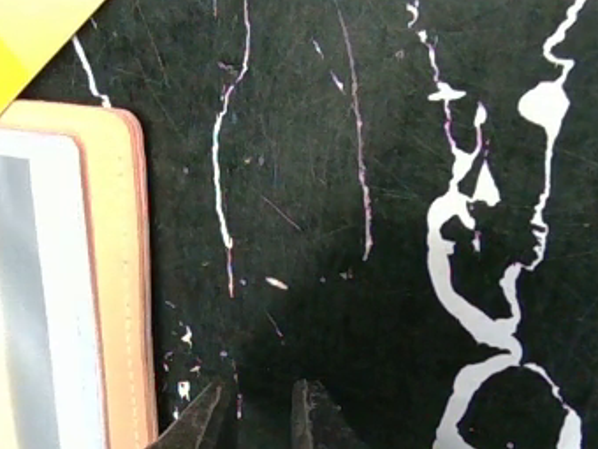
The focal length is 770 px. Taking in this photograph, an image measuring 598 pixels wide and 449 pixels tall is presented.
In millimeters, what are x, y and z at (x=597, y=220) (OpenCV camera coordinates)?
(46, 0, 118)

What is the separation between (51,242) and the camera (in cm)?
15.7

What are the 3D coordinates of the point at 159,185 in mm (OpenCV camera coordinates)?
(-27, -7, 149)

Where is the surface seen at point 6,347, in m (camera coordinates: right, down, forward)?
(-0.066, 0.028, 0.169)

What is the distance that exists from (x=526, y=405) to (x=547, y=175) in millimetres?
41

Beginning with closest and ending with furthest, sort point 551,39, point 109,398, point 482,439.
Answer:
1. point 551,39
2. point 482,439
3. point 109,398

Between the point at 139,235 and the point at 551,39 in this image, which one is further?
the point at 139,235

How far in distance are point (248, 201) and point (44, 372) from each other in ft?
0.212

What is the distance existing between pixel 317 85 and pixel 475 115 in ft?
0.088

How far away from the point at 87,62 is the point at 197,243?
40 millimetres

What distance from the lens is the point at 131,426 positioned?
164 mm

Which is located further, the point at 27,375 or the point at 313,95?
the point at 27,375

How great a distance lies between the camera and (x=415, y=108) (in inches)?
4.91

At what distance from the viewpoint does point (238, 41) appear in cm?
13.4

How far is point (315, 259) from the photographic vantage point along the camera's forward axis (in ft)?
0.459

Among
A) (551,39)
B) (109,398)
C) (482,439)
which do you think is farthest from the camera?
(109,398)

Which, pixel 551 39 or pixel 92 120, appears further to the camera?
pixel 92 120

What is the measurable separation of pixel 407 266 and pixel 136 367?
0.063m

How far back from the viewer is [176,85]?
14.1 cm

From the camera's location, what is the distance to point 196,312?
15.5 cm

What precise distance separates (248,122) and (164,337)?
0.168 feet

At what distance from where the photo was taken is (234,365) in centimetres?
15.5

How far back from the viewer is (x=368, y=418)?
0.145 metres
